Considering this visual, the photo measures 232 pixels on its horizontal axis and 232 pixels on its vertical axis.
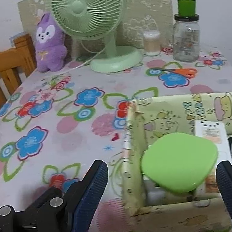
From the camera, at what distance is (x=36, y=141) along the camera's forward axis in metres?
0.382

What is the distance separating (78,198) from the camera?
3.32 inches

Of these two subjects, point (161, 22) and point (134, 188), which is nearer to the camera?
point (134, 188)

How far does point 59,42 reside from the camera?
0.617m

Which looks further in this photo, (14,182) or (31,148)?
(31,148)

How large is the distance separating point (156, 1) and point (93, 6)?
0.902 feet

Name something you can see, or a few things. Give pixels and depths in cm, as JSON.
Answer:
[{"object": "green rounded case", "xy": [178, 161], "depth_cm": 19.4}]

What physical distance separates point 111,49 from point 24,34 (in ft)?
1.299

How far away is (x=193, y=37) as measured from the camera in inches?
18.70

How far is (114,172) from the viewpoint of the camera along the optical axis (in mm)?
289

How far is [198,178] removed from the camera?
165 mm

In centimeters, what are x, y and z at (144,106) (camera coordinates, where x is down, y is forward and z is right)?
(-1.3, 25.1, 3.8)

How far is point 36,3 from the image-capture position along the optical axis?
0.601 m

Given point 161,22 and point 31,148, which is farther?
point 161,22

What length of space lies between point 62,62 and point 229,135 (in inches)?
22.97

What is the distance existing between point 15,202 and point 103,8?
44.1cm

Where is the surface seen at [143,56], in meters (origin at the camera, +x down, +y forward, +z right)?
(-0.196, 0.602, 0.087)

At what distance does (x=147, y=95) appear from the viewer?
0.428 meters
